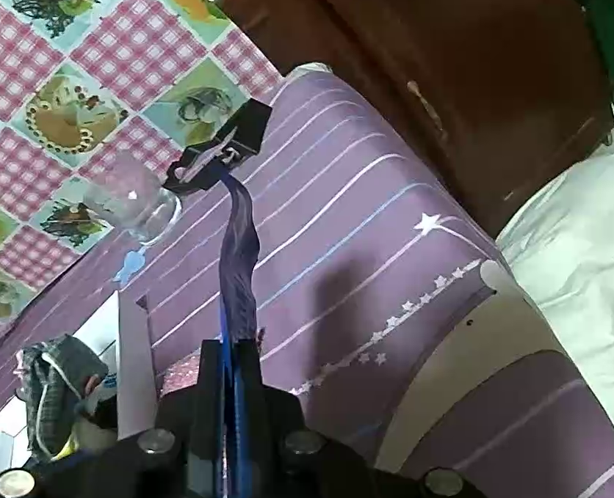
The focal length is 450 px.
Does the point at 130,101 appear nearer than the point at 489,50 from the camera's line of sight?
Yes

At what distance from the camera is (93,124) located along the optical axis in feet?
1.699

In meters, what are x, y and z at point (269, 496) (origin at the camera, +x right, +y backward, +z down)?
(-0.005, -0.073, 0.045)

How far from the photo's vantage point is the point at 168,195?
51.0 cm

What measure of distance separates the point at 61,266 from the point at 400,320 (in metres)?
0.620

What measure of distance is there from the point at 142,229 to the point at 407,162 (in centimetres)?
32.4

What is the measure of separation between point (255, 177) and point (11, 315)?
586mm

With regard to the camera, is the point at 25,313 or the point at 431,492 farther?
the point at 25,313

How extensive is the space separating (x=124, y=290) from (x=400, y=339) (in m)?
0.370

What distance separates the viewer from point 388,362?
0.747 feet

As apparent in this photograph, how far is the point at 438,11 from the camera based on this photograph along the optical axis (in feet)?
1.817

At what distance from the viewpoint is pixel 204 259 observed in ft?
1.353

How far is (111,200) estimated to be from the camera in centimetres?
46.1

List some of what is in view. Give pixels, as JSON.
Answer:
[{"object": "flat blue packet", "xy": [240, 255]}]

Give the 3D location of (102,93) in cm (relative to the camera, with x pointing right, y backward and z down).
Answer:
(-24.7, -49.4, -19.5)

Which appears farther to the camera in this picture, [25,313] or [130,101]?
[25,313]

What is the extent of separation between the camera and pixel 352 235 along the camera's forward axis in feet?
1.000

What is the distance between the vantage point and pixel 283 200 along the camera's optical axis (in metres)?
0.386
